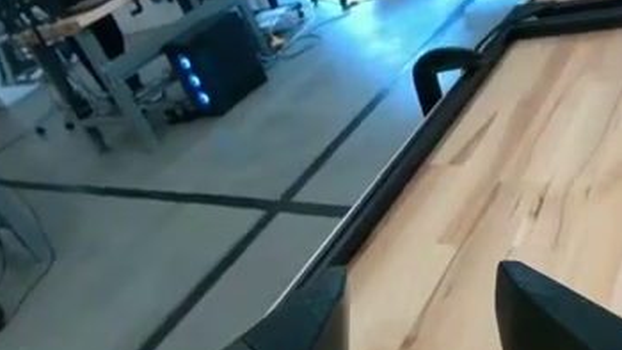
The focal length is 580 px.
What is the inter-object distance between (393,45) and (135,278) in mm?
2058

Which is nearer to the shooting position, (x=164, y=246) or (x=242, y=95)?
(x=164, y=246)

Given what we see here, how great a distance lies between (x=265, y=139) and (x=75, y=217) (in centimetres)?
110.0

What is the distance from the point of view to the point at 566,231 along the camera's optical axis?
1.461 feet

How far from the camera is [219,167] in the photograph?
3011 millimetres

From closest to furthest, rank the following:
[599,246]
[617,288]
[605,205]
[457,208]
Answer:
[617,288]
[599,246]
[605,205]
[457,208]

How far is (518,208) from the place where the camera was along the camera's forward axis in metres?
0.493

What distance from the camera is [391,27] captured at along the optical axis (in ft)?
12.542

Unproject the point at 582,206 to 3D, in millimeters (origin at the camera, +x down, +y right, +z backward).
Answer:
(27, 227, -461)

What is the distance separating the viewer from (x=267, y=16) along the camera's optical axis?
471.4cm

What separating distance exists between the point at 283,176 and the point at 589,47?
200.7 cm

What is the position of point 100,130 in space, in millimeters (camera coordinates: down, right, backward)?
(-293, -1385, -3981)

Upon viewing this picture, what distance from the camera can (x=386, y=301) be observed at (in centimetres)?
46.4

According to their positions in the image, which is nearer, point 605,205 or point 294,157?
point 605,205

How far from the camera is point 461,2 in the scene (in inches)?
145.75

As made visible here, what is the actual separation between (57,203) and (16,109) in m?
2.673

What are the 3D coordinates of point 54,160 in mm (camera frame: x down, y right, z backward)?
(-96, -1768, -4179)

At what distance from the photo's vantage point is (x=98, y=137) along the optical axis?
4013 millimetres

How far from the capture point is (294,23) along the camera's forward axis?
450.6 centimetres

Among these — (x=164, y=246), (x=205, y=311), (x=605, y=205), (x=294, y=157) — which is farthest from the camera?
(x=294, y=157)

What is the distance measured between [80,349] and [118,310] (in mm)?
191

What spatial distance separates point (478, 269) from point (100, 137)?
151.94 inches
